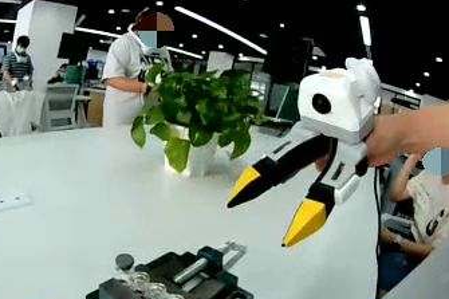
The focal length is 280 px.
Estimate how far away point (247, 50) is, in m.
5.460
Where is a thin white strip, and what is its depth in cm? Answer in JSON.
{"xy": [178, 8], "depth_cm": 470.7}
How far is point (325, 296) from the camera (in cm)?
34.3
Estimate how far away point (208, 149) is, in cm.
73.7
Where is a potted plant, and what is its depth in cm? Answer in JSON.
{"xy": [200, 111], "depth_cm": 66.4}
